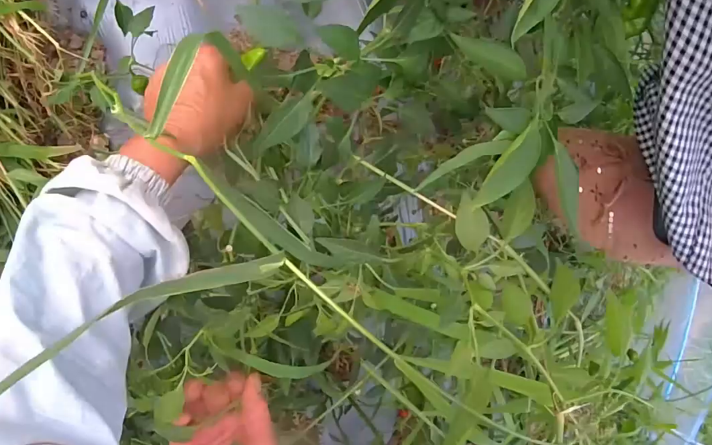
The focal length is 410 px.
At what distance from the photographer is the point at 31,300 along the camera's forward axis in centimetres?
15.4

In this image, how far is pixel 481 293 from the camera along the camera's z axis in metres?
0.247

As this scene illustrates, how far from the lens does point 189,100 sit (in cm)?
26.8

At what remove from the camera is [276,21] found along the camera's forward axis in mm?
199

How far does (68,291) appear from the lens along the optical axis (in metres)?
0.172

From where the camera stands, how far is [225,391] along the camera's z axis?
0.274m

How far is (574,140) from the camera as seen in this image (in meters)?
0.263

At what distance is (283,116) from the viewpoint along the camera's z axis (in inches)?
9.09

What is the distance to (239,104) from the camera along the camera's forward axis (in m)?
0.300
